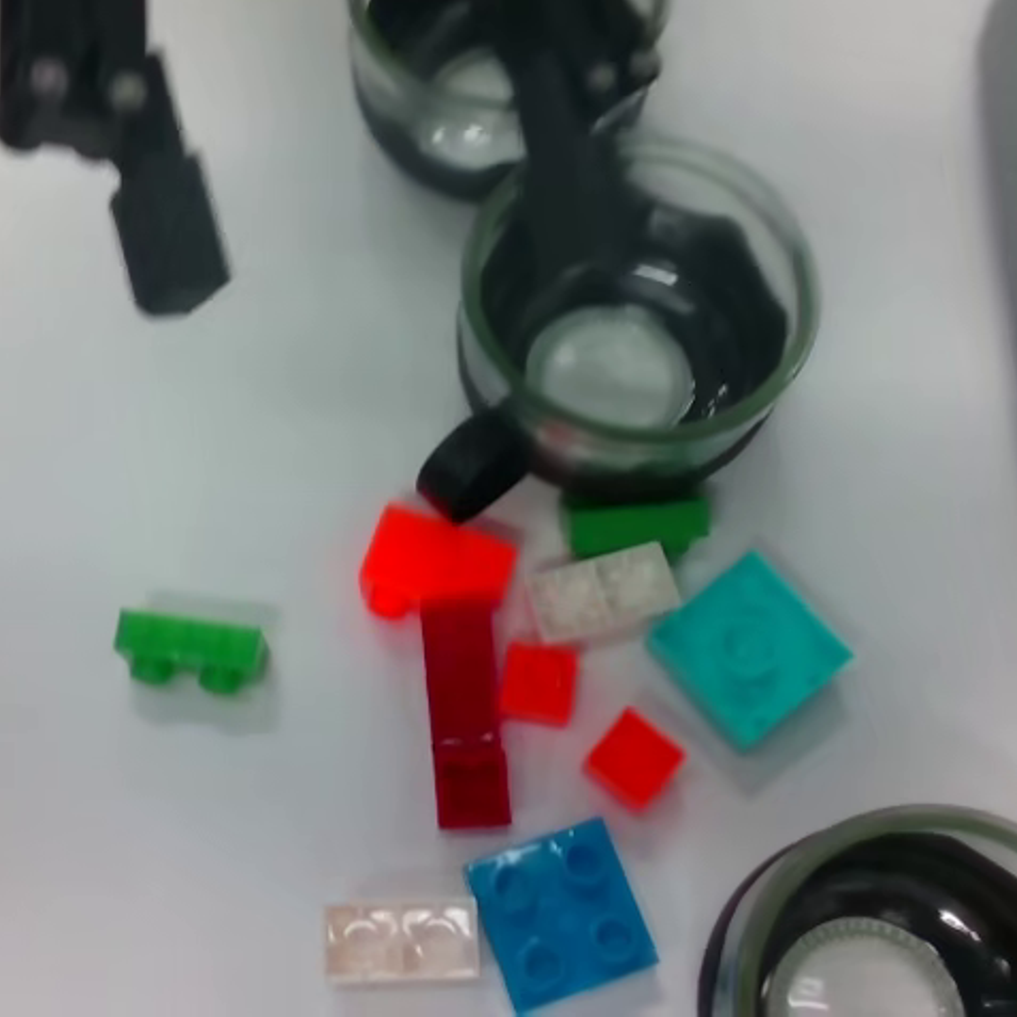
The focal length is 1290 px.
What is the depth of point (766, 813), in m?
0.281
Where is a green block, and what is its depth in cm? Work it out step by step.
Position in the image: (163, 644)
Edge pixels: (117, 642), (262, 664)
Apparent span = √((262 - 117)² + (664 - 642)²) = 147 px
Real span ≈ 3.2 cm
Distance = focal length × real span / apparent span = 1290 × 3.2 / 147 = 28.1 cm
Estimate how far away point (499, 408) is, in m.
0.282
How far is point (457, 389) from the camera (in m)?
0.315
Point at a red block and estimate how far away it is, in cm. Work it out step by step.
Position in the image: (636, 760)
Edge pixels: (603, 736), (665, 786)
Apparent span = √((665 - 603)² + (786 - 736)²) = 80 px
Real span ≈ 1.6 cm
Distance = focal length × real span / apparent span = 1290 × 1.6 / 80 = 25.8 cm
